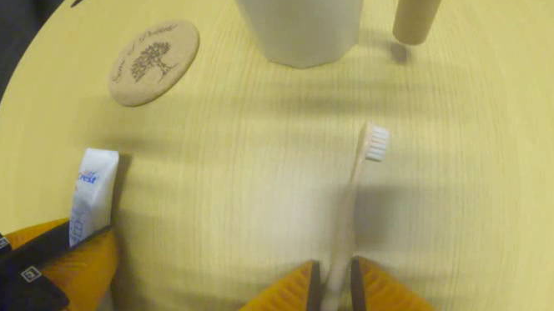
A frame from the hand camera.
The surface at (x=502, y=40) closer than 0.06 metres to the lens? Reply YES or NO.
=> NO.
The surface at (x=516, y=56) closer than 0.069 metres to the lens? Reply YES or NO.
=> NO.
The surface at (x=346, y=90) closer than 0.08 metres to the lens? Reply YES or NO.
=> NO.
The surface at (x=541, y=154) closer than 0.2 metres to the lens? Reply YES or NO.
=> YES.
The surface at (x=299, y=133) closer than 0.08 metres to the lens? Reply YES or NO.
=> NO.
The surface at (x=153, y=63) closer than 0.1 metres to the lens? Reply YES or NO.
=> NO.
